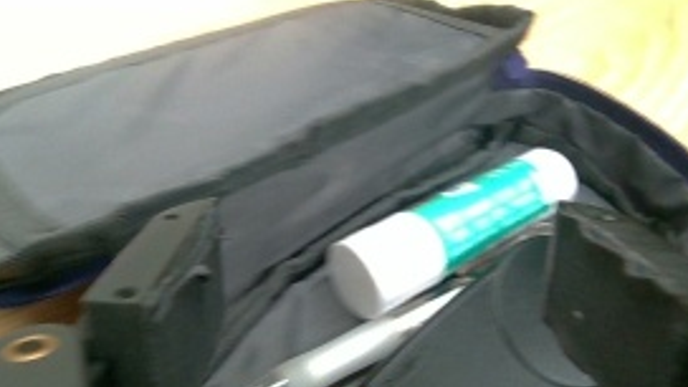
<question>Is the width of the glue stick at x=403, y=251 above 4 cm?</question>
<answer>no</answer>
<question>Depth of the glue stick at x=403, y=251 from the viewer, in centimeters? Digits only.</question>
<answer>16.2</answer>
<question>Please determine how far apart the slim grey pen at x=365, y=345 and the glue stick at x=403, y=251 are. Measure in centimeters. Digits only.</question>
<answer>3.0</answer>
